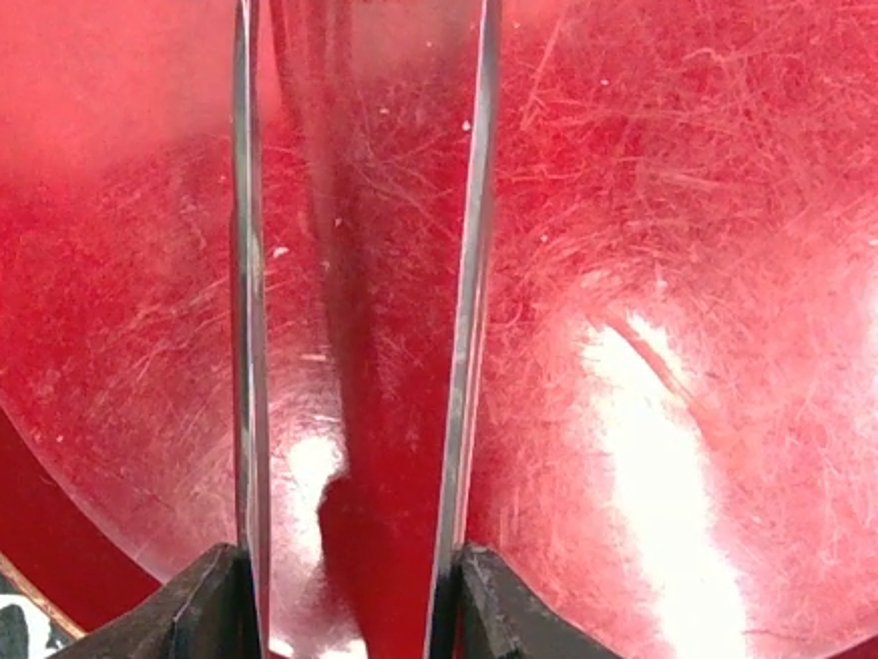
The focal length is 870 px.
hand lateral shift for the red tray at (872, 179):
right by 105 millimeters
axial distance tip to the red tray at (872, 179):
71 millimeters
